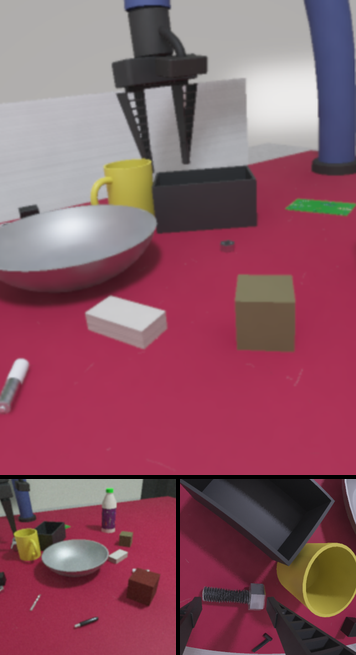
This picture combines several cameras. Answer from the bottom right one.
[request] depth from camera for the mug at (323, 577)
(in millimeters)
[reply] 198
[request] Depth estimate for the cube at (351, 626), please. (in millimeters)
[reply] 219
[request] How much farther away does the hex key at (263, 642) sit than the bin at (261, 499) (millimeters)?
[reply] 28
[request] Looking at this photo, what's the depth of pixel (234, 543) (millimeters)?
[reply] 184
